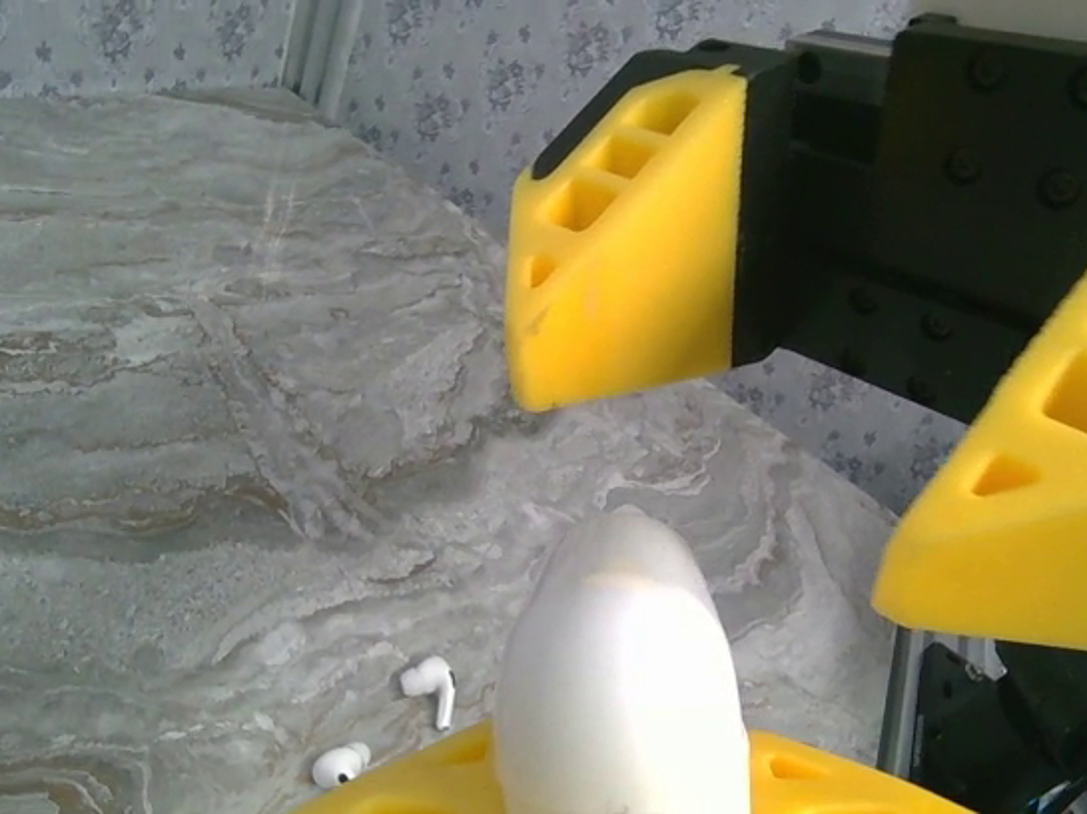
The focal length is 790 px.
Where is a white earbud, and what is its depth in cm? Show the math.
Pixel: (429, 677)
Edge pixels: (403, 693), (453, 693)
Span in pixels = 453 - 403 = 50 px
Real span ~ 2.2 cm
Distance from the camera = focal length * real span / span in pixels = 790 * 2.2 / 50 = 34.8 cm
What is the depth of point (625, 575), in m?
0.068
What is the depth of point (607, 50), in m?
0.673
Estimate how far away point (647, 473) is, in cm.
55.2
